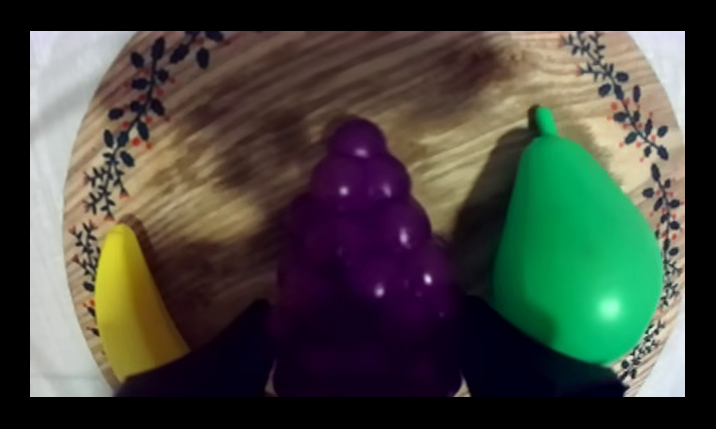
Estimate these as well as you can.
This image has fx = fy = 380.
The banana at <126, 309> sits 12.2 cm from the camera.
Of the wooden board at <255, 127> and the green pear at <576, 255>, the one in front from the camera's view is the green pear.
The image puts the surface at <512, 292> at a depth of 10.8 cm.
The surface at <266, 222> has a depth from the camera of 14.9 cm.
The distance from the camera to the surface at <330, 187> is 11.3 cm.
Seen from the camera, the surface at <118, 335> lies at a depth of 12.1 cm.
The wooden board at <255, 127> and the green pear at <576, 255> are 12.0 cm apart.
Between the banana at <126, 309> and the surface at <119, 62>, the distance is 10.1 cm.
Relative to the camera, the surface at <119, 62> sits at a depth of 12.5 cm.
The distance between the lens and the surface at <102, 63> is 13.4 cm.
